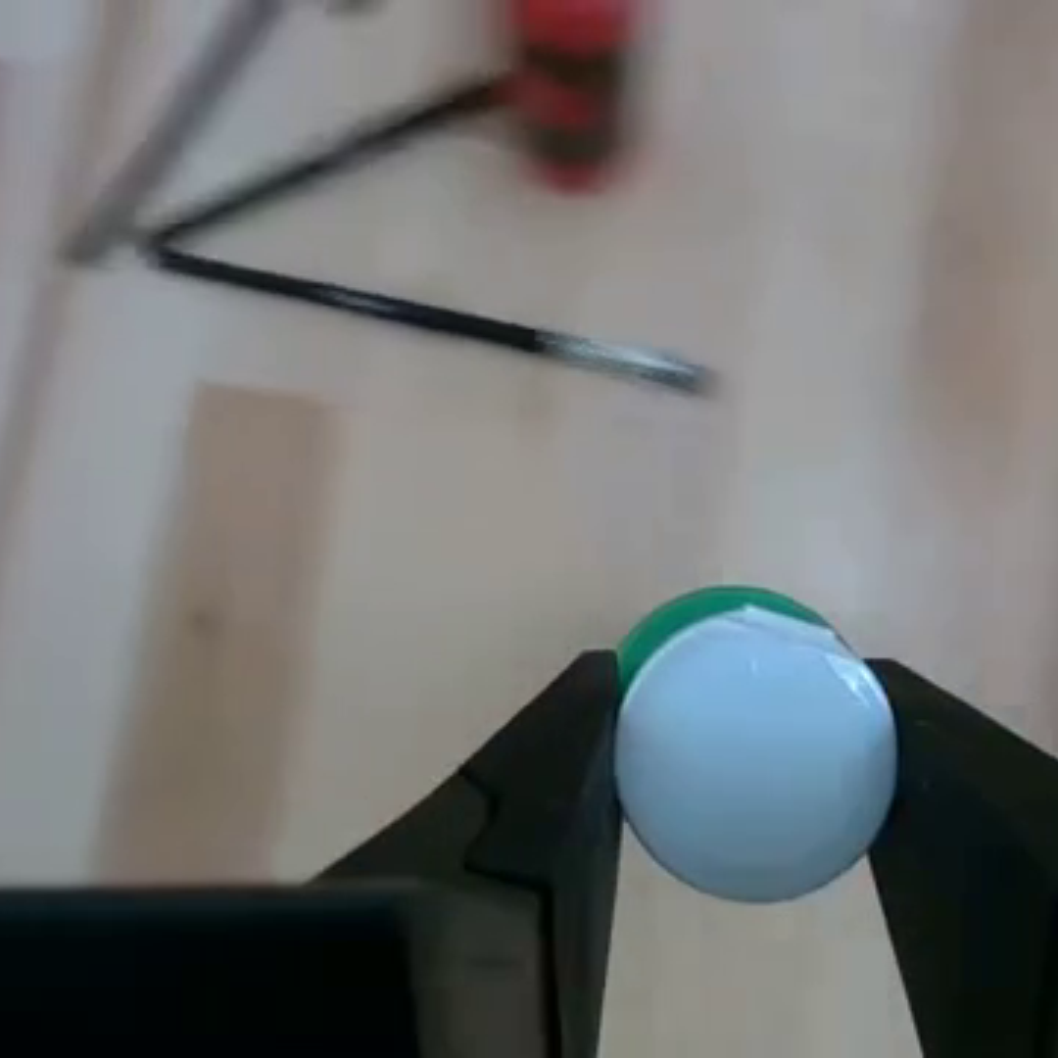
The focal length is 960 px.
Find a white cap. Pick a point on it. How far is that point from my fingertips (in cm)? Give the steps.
Where the fingertips would meet: pixel (746, 695), depth: about 10.9 cm
White cap: pixel (753, 747), depth: about 8.7 cm
Forward = object depth - fingertip depth = 8.7 - 10.9 = -2.2 cm
Right of the fingertips: about -0.1 cm
Down from the fingertips: about 0.1 cm
Total distance = sqrt(forward^2 + right^2 + down^2) = sqrt((-2.2)^2 + (-0.1)^2 + 0.1^2) = 2.2 cm
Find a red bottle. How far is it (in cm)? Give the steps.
Position in the image: (589, 130)
Edges: (512, 95), (624, 95)
Apparent span = 624 - 512 = 112 px
Real span: about 2.5 cm
Depth = focal length * real span / apparent span = 960 * 2.5 / 112 = 21.4 cm
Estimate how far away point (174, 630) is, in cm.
23.2
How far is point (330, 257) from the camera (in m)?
0.243
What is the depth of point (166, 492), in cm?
23.5
